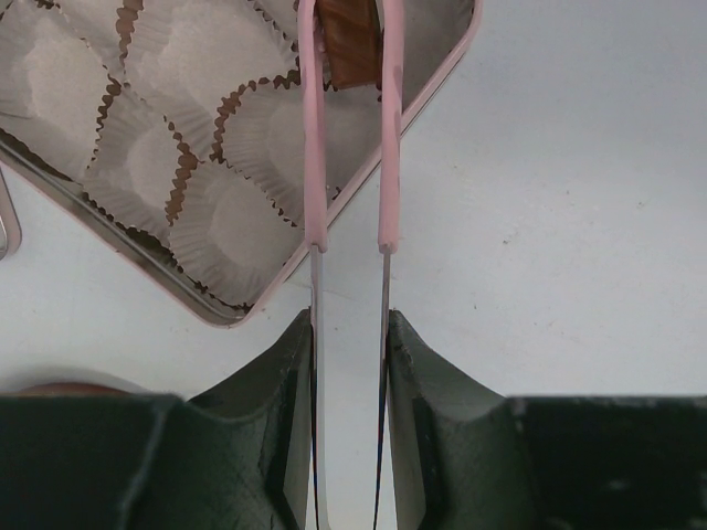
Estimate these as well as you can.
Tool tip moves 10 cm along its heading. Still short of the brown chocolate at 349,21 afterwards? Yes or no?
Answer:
No.
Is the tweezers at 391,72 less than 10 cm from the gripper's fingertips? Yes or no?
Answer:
Yes.
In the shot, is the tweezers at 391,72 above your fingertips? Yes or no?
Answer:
Yes.
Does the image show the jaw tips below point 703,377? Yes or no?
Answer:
No.
